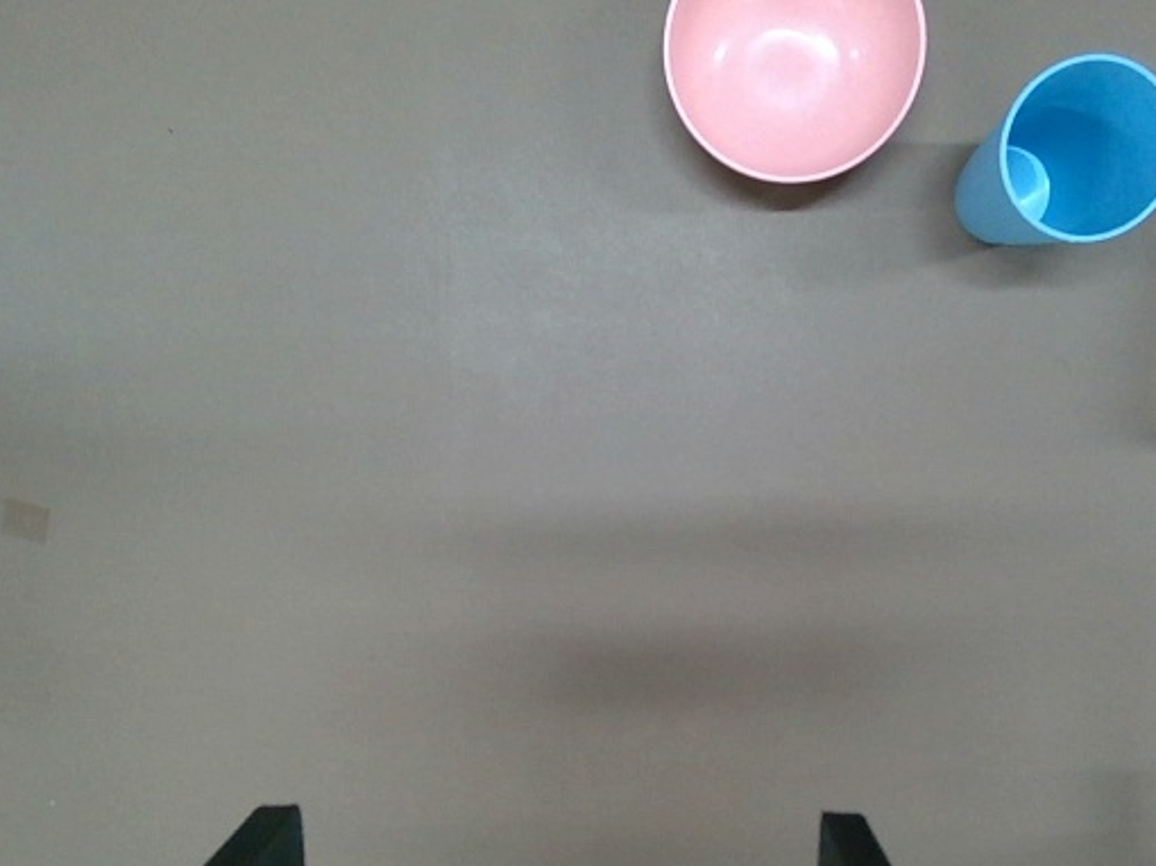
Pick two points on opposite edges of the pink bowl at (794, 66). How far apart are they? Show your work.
Actual span ~ 13.4 cm
Edge pixels: (665, 73), (923, 73)
Span in pixels = 923 - 665 = 258 px
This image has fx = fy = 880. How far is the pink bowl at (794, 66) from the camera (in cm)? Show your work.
Distance = focal length * actual span / span in pixels = 880 * 13.4 / 258 = 45.7 cm
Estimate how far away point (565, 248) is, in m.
0.52
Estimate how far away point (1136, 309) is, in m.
0.52
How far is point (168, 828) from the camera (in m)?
0.59
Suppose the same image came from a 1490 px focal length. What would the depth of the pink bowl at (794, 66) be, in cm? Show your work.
Distance = focal length * actual span / span in pixels = 1490 * 13.4 / 258 = 77.4 cm
